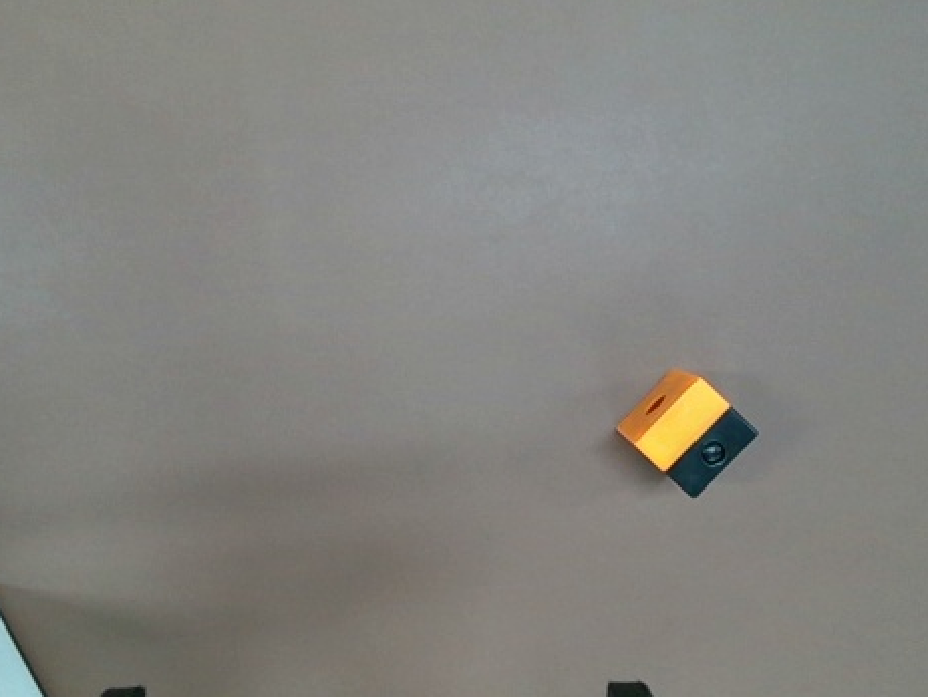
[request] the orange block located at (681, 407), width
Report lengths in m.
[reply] Approximately 0.071 m.
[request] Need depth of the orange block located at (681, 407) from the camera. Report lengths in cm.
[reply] Around 58.9 cm.
